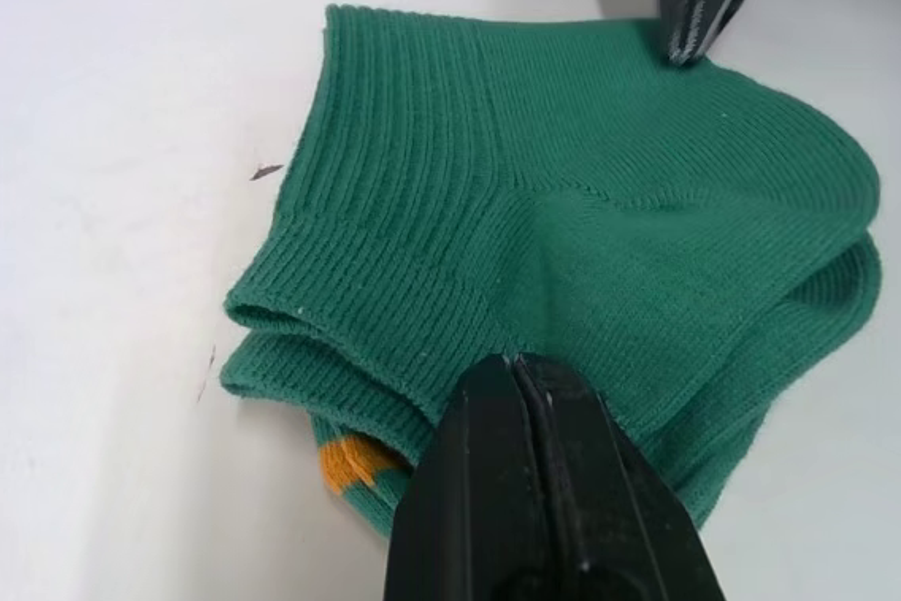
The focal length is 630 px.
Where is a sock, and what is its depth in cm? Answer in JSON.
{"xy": [505, 187], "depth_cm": 11.3}
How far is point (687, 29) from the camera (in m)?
0.132
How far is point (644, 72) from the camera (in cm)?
13.1
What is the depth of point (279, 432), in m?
0.115
